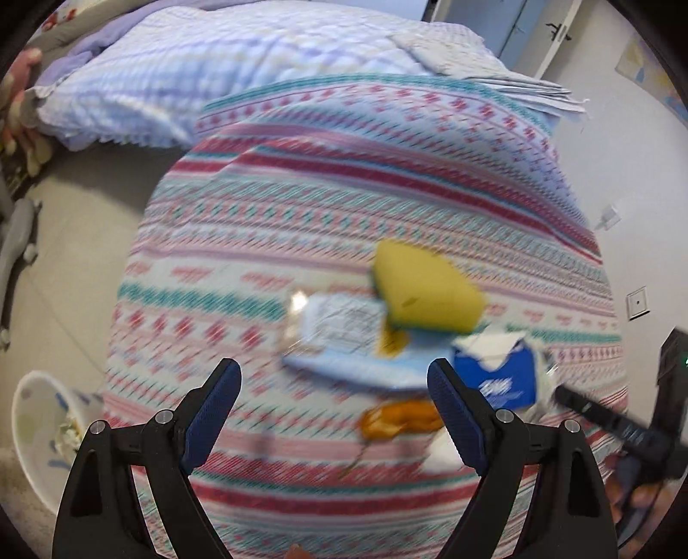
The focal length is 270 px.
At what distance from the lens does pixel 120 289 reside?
179 mm

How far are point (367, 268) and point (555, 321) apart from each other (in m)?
0.238

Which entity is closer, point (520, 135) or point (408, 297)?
point (408, 297)

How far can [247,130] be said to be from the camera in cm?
22.3

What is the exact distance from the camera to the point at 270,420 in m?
0.157

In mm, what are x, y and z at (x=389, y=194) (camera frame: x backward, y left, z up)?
(-248, -52, 96)

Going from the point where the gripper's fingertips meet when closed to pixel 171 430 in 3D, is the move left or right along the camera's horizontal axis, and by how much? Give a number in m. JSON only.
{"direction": "left", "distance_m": 0.051}

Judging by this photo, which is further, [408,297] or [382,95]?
[382,95]

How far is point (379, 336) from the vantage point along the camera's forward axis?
0.158m

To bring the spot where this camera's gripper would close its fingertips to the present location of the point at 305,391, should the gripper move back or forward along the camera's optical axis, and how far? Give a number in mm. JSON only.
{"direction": "forward", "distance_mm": 38}

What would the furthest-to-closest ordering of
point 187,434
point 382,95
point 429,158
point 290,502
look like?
point 429,158, point 382,95, point 290,502, point 187,434

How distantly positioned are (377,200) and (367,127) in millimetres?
72

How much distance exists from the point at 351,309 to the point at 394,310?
29 mm

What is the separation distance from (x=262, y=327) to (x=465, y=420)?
145 millimetres

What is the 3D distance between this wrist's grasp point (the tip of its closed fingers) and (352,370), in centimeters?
2.6

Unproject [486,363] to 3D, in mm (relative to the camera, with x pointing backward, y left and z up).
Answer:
(-171, -111, -54)

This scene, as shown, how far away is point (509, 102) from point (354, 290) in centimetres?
23.7

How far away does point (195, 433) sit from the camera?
0.066m

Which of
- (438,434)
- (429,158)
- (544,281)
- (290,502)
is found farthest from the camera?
(544,281)

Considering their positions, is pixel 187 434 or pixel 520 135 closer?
pixel 187 434

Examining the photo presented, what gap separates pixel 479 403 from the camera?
0.076 metres

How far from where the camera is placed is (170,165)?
611 mm

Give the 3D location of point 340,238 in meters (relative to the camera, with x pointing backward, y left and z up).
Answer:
(-0.220, -0.003, 0.044)

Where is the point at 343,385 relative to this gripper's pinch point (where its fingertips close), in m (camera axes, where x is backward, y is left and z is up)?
(-0.043, -0.004, -0.030)

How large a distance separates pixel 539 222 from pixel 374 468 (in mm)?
346

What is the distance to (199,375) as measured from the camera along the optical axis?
0.526 feet

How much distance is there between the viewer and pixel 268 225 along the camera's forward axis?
21.5 cm
